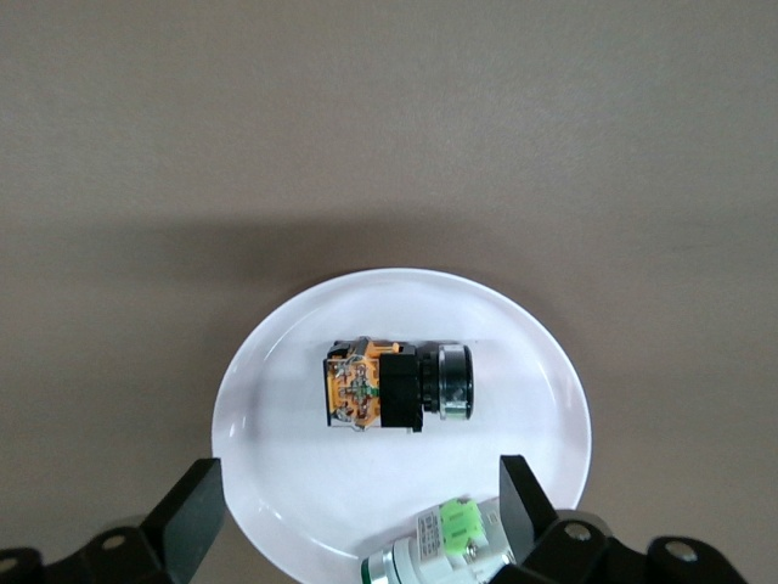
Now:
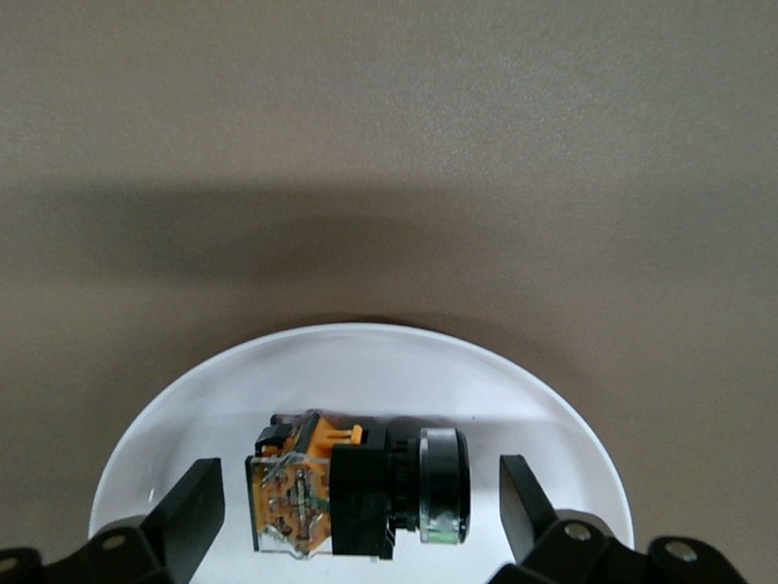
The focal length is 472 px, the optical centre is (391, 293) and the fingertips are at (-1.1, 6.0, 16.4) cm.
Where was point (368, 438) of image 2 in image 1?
[403, 349]
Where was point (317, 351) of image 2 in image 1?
[366, 292]
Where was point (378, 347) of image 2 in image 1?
[408, 289]
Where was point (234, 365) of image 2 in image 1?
[306, 305]
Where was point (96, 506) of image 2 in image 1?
[218, 401]
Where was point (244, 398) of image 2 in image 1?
[316, 328]
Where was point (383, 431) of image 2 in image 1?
[413, 348]
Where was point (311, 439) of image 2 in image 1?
[365, 350]
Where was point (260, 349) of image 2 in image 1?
[324, 292]
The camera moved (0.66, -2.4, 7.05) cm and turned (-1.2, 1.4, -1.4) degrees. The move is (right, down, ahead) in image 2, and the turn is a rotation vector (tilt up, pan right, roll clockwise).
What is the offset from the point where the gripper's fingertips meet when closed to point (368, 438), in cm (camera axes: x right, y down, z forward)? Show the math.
In image 1: (403, 349)
Lens distortion: small
With the camera's turn undone = (403, 349) rotated by (1.2, -1.4, 1.4) degrees = (390, 339)
Shift in y = 339 - 438 = -99 px
Pixels from centre = 339 - 293 = 46 px
Depth = (focal length * move down - pixels from centre * move ahead) / shift = (472 * (-2.4) - 46 * 7.05) / (-99) = (-1132.8 - 324.3) / (-99) = -1457.1 / (-99) = 14.7 cm
Right of the camera = (x - centre x) * depth / focal length = (368 - 391) * 14.7 / 472 = -0.7 cm
Down from the camera = (y - centre y) * depth / focal length = (438 - 293) * 14.7 / 472 = 4.5 cm
Offset = (right, down, depth) - fingertips = (-0.7, 4.5, 14.7) - (-1.1, 6.0, 16.4) = (0.4, -1.5, -1.7) cm
If I closed now, would that point be between the fingertips? maybe
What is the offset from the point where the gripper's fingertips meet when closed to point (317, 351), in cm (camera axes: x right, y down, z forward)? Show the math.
In image 1: (366, 292)
Lens distortion: small
With the camera's turn undone = (366, 292) rotated by (1.2, -1.4, 1.4) degrees = (355, 281)
Shift in y = 281 - 351 = -70 px
Pixels from centre = 281 - 293 = -12 px
Depth = (focal length * move down - pixels from centre * move ahead) / shift = (472 * (-2.4) - (-12) * 7.05) / (-70) = (-1132.8 - (-84.6)) / (-70) = -1048.2 / (-70) = 15.0 cm
Right of the camera = (x - centre x) * depth / focal length = (317 - 391) * 15.0 / 472 = -2.4 cm
Down from the camera = (y - centre y) * depth / focal length = (351 - 293) * 15.0 / 472 = 1.8 cm
Offset = (right, down, depth) - fingertips = (-2.4, 1.8, 15.0) - (-1.1, 6.0, 16.4) = (-1.3, -4.2, -1.4) cm
If I closed now, would that point be between the fingertips? no
